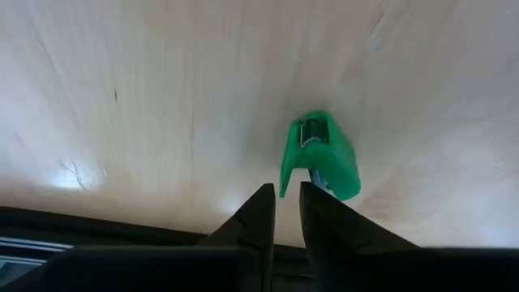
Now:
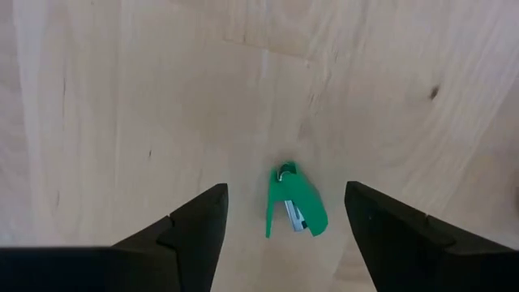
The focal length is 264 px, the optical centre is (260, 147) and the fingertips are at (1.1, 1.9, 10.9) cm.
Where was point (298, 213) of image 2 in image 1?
[322, 180]
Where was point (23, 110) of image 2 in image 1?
out of view
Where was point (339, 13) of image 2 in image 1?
out of view
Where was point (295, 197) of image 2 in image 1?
[321, 168]
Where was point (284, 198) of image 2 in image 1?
[307, 166]
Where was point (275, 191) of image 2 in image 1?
[295, 156]
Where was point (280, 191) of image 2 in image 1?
[303, 159]
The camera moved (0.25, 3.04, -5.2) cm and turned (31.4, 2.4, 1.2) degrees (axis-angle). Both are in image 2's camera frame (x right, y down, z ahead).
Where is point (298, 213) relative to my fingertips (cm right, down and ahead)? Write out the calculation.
Same point in image 1: (322, 180)
Lens distortion: small
Without the rotation = (322, 180) rotated by (-31.4, -2.4, -1.2) degrees = (328, 354)
Parallax in y = 354 - 213 = 141 px
Pixels from centre = 354 - 147 = 207 px
Depth = (focal length × move down - pixels from centre × move ahead) / parallax = (264 × 3.04 - 207 × (-5.2)) / 141 = (802.56 - (-1076.4)) / 141 = 1878.96 / 141 = 13.3 cm
Right of the camera = (x - centre x) × depth / focal length = (298 - 260) × 13.3 / 264 = 1.9 cm
Down from the camera = (y - centre y) × depth / focal length = (213 - 147) × 13.3 / 264 = 3.3 cm
Offset = (right, down, depth) - fingertips = (1.9, 3.3, 13.3) - (1.1, 1.9, 10.9) = (0.8, 1.4, 2.4) cm
Between the fingers? no
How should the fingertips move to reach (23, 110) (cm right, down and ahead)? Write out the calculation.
Same point in image 1: out of view, so can't triangulate
Depth by eye ≈ 13.2 cm
Right of the camera ≈ -12.0 cm
Down from the camera ≈ -1.9 cm
Offset = (right, down, depth) - fingertips = (-12.0, -1.9, 13.2) - (1.1, 1.9, 10.9) = (-13.1, -3.8, 2.3) cm
Between the fingers? no
